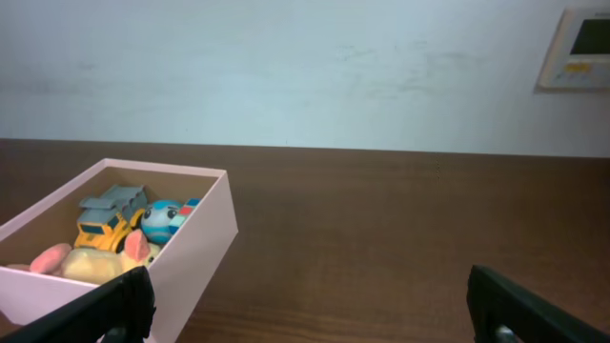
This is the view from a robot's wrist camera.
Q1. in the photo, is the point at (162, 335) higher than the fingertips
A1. No.

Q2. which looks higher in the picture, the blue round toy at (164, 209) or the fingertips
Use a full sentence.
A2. In the picture, the blue round toy at (164, 209) appears higher than the fingertips.

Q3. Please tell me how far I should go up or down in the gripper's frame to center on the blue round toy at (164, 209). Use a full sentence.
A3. For the arm to point straight at the blue round toy at (164, 209), its up/down shift in the gripper's frame is 5.5 inches down.

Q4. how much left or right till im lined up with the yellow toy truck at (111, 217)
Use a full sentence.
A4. Lining my fingers up with the yellow toy truck at (111, 217) takes a sideways move of 9.3 inches to the left.

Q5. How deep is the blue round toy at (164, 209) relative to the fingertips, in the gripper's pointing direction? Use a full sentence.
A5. The forward distance from the fingertips along the gripper's pointing direction to the blue round toy at (164, 209) is 10.6 inches.

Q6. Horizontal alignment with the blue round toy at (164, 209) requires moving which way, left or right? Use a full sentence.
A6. Measured against the claw, the blue round toy at (164, 209) lies left.

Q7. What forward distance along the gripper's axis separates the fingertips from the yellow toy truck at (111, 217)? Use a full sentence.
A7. The approach depth from the fingertips to the yellow toy truck at (111, 217) is about 9.6 inches.

